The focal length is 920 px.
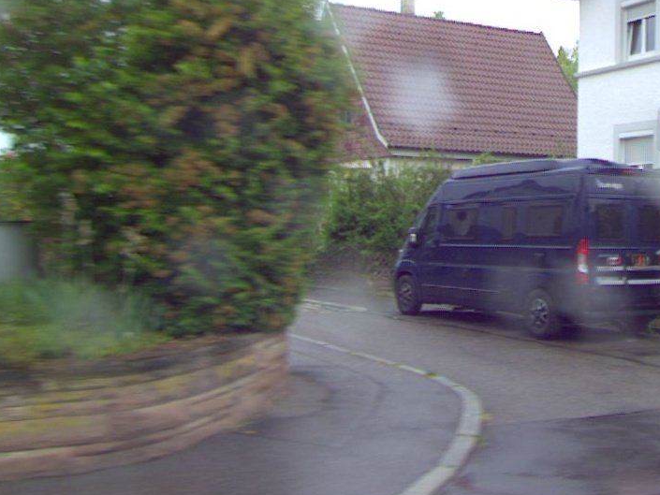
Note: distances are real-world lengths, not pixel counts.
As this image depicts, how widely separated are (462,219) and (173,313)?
909 cm

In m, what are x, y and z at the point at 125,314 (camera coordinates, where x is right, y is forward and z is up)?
(-1.45, 6.92, -0.47)

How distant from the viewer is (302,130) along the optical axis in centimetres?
734

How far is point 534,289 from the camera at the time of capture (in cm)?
1347

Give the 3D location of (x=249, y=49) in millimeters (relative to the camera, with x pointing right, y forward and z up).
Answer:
(-557, 6726, 1363)

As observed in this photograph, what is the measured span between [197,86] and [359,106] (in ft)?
4.73

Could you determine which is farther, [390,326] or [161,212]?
[390,326]

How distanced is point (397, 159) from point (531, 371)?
66.2ft

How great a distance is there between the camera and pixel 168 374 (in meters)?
6.06

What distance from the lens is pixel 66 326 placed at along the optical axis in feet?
21.5

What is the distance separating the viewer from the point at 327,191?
7607mm

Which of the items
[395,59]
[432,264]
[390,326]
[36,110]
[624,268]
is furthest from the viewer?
[395,59]

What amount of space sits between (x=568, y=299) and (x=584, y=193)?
148 cm

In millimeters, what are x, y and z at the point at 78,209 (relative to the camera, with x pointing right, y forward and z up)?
(-1888, 7352, 280)

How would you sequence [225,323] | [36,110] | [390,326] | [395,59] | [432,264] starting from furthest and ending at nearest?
[395,59] > [432,264] > [390,326] > [36,110] > [225,323]

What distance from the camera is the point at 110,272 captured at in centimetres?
747

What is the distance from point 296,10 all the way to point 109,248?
2203 mm

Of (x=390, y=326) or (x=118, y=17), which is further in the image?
(x=390, y=326)

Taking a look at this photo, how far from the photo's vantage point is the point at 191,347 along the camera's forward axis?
6369 millimetres

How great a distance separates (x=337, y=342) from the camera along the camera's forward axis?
1088 centimetres

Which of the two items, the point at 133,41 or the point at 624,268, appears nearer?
the point at 133,41

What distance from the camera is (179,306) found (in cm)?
706

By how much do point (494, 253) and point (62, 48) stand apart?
8.49m
